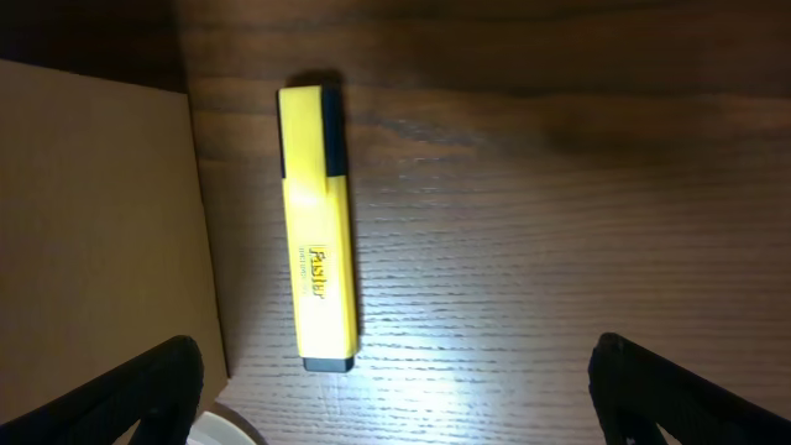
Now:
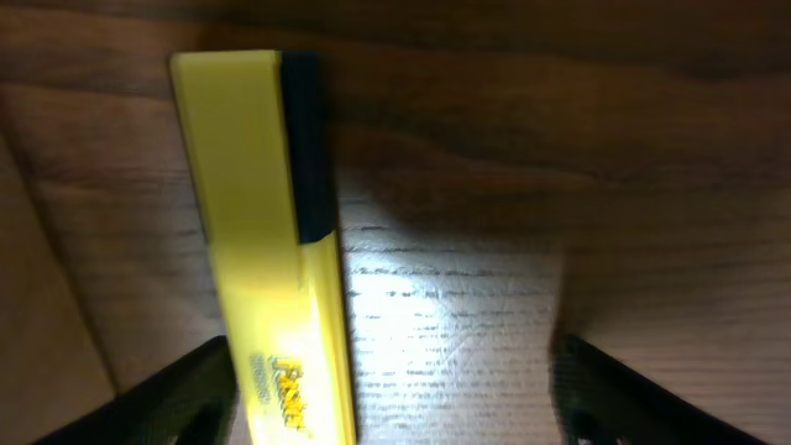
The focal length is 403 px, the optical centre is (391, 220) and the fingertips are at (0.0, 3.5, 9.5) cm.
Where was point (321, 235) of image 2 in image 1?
[338, 174]
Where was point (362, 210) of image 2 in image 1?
[362, 171]
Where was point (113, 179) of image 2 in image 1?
[237, 157]
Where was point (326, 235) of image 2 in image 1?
[341, 175]
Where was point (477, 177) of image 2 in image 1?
[418, 150]
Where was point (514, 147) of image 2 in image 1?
[435, 134]
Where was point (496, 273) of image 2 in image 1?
[434, 207]
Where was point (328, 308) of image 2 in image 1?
[340, 217]
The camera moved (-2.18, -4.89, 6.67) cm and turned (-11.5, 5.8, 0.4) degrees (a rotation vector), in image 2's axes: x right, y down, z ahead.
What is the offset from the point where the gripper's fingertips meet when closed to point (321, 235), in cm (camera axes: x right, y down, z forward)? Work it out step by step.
In image 1: (338, 174)
Lens distortion: small
With the camera's turn undone = (338, 174) rotated by (11.5, -5.8, -0.4) degrees = (292, 88)
Shift in y = 88 - 235 = -147 px
Pixels from centre = 88 - 220 = -132 px
Depth = (focal length × move down - pixels from centre × move ahead) / shift = (403 × (-4.89) - (-132) × 6.67) / (-147) = (-1970.67 - (-880.44)) / (-147) = -1090.23 / (-147) = 7.4 cm
Right of the camera = (x - centre x) × depth / focal length = (321 - 391) × 7.4 / 403 = -1.3 cm
Down from the camera = (y - centre y) × depth / focal length = (235 - 220) × 7.4 / 403 = 0.3 cm
Offset = (right, down, depth) - fingertips = (-1.3, 0.3, 7.4) - (0.0, 3.5, 9.5) = (-1.3, -3.2, -2.1) cm
Would the fingertips close on that exact spot? no
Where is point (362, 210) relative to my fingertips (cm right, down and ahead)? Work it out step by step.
In image 1: (362, 171)
Lens distortion: small
With the camera's turn undone = (362, 171) rotated by (11.5, -5.8, -0.4) degrees = (317, 85)
Shift in y = 85 - 210 = -125 px
Pixels from centre = 85 - 220 = -135 px
Depth = (focal length × move down - pixels from centre × move ahead) / shift = (403 × (-4.89) - (-135) × 6.67) / (-125) = (-1970.67 - (-900.45)) / (-125) = -1070.22 / (-125) = 8.6 cm
Right of the camera = (x - centre x) × depth / focal length = (362 - 391) × 8.6 / 403 = -0.6 cm
Down from the camera = (y - centre y) × depth / focal length = (210 - 220) × 8.6 / 403 = -0.2 cm
Offset = (right, down, depth) - fingertips = (-0.6, -0.2, 8.6) - (0.0, 3.5, 9.5) = (-0.6, -3.7, -0.9) cm
Would the fingertips close on that exact spot? no
